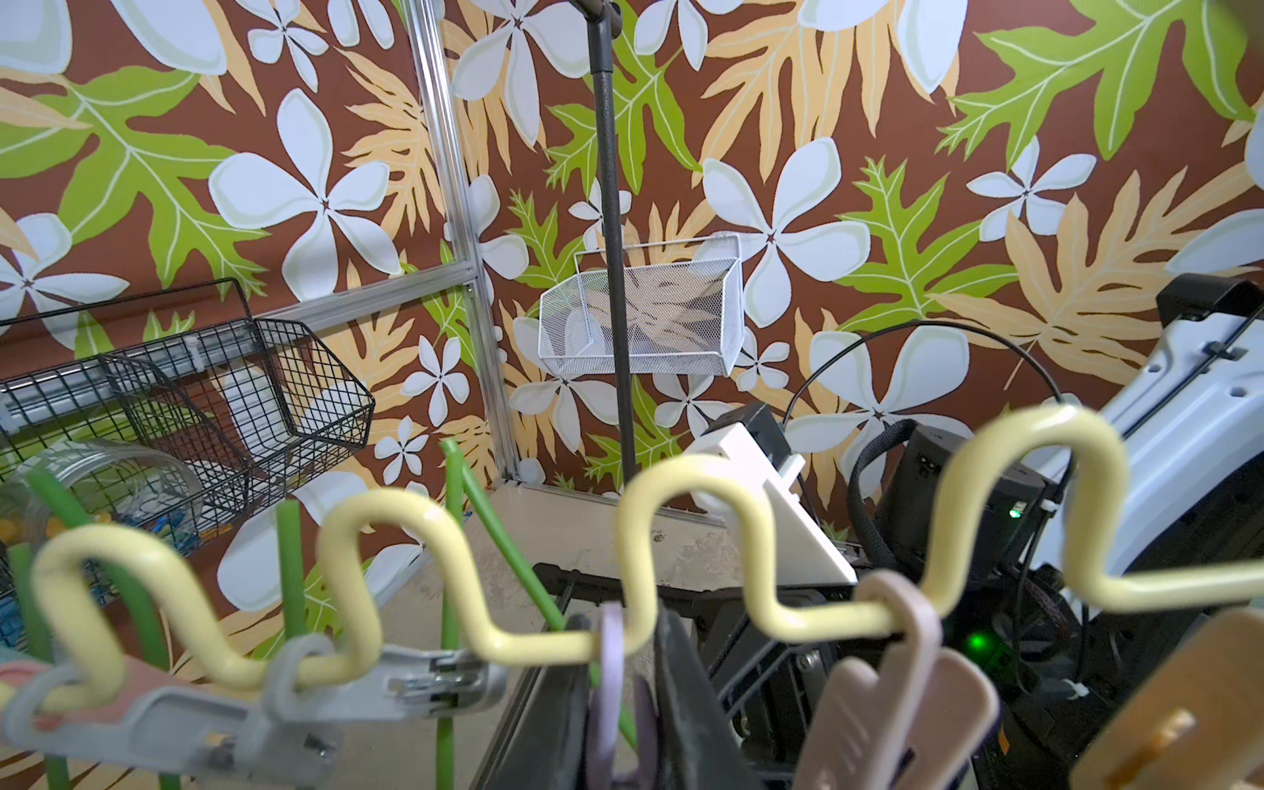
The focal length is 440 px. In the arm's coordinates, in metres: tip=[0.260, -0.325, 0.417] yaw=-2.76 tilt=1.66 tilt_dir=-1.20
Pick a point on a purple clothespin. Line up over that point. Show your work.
Purple clothespin: at (611, 690)
Going straight down, the gripper lands at: (628, 638)
Offset right in the image ~ -0.002 m
Offset up in the image ~ -0.020 m
Image right, in the arm's axes = (cos(yaw), sin(yaw)) = (cos(-2.76), sin(-2.76)) = (-0.928, -0.372)
Image up, in the arm's axes = (-sin(yaw), cos(yaw)) = (0.372, -0.928)
Move = offset right * image right + offset up * image up = -0.002 * (-0.928, -0.372) + (-0.020) * (0.372, -0.928) = (-0.006, 0.019) m
New position = tip + move = (0.260, -0.325) + (-0.006, 0.019) = (0.254, -0.306) m
Length of the move = sqrt((-0.006)**2 + 0.019**2) = 0.01992 m
Lined up to begin with (within 0.02 m)? 0.01992 < 0.02, so yes
